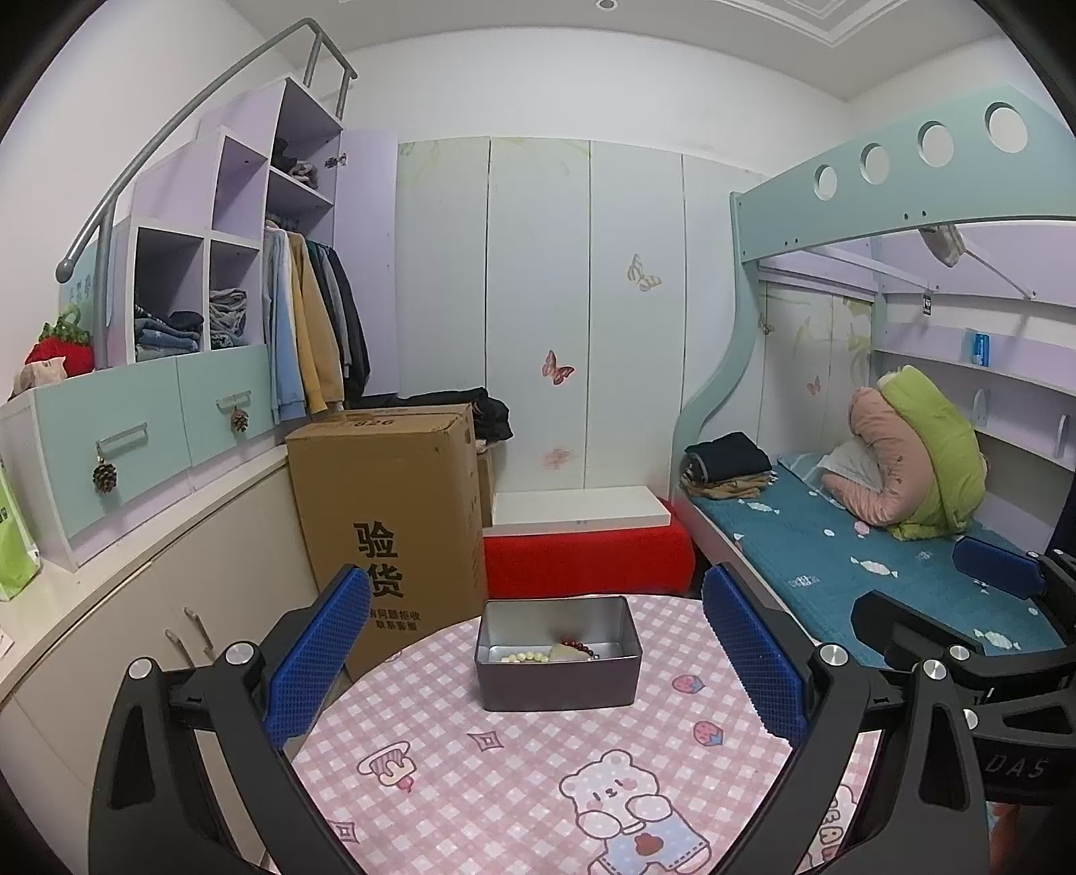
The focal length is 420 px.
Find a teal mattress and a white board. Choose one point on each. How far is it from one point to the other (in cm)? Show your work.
Teal mattress: pixel (812, 551), depth ≈ 105.5 cm
White board: pixel (539, 180), depth ≈ 140.7 cm
Offset across the image ≈ 161.8 cm
Depth offset = 140.7 - 105.5 = 35.2 cm
Distance = sqrt(offset across the image^2 + depth offset^2) = sqrt(161.8^2 + 35.2^2) = 165.6 cm
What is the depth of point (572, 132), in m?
1.352
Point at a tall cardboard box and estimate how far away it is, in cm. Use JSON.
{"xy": [387, 484], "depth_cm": 93.0}
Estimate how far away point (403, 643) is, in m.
1.064
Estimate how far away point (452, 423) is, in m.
0.962
